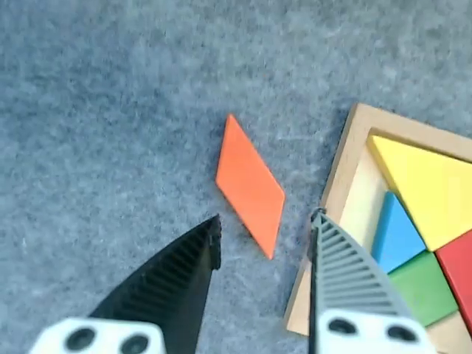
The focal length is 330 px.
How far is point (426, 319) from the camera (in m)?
0.174
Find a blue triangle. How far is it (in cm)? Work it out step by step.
Position in the image: (399, 243)
Endpoints: (374, 240), (409, 219)
Span in pixels = √((409 − 374)² + (240 − 219)²) = 41 px
True span ≈ 2.0 cm
Depth = focal length × true span / span in pixels = 330 × 2.0 / 41 = 16.1 cm
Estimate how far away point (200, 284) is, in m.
0.108
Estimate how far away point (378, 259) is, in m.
0.170
